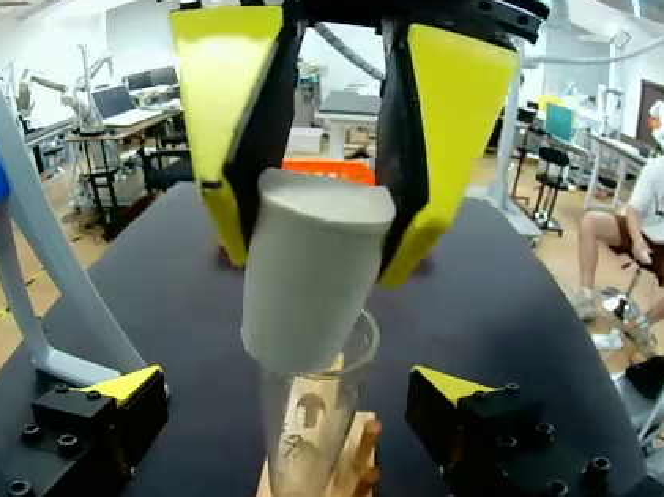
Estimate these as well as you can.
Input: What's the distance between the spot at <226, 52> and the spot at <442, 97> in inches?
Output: About 2.0 in.
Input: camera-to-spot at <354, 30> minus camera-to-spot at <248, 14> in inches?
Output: About 160.3 in.
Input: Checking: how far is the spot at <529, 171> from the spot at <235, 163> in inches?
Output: About 179.1 in.
